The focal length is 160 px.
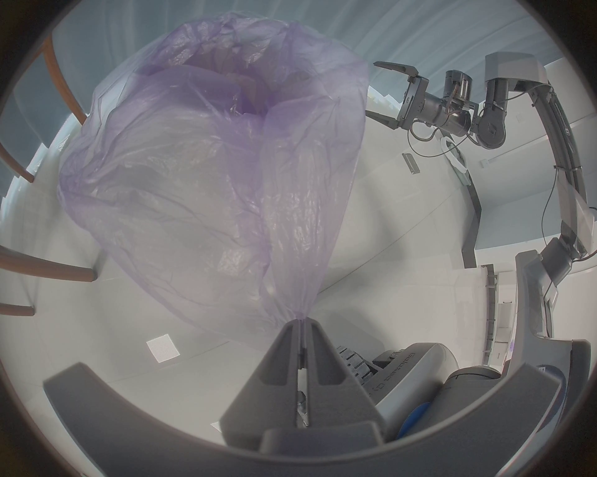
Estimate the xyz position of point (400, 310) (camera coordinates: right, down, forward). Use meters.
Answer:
(0.343, 0.239, 0.468)

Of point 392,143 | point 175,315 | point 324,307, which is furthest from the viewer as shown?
point 392,143

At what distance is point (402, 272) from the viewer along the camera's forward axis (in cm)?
50.4

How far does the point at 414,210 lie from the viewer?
612mm

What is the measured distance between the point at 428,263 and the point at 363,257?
412 millimetres

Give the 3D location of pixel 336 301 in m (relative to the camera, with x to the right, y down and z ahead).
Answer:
(0.095, 0.155, 0.386)

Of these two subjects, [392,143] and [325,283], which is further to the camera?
[392,143]

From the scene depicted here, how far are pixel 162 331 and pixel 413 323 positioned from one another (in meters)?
0.758

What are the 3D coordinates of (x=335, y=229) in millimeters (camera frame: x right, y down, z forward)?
(97, -28, 421)

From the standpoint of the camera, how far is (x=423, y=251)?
1.918 ft

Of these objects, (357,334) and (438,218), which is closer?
(357,334)

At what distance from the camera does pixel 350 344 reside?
15.27 inches

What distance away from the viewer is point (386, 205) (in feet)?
1.750

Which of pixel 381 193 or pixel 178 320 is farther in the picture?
pixel 381 193

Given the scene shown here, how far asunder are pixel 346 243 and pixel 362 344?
0.300 meters

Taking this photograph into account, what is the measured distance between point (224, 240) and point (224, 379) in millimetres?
296

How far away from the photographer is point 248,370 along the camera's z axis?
278 mm

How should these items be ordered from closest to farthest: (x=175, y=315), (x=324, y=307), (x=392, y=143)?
(x=175, y=315)
(x=324, y=307)
(x=392, y=143)

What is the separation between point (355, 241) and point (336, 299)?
16.9 cm

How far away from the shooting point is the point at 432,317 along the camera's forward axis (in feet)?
1.777

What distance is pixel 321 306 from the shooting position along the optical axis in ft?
1.207

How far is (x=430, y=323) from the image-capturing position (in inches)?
21.00

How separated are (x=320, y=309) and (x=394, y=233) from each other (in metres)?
0.375
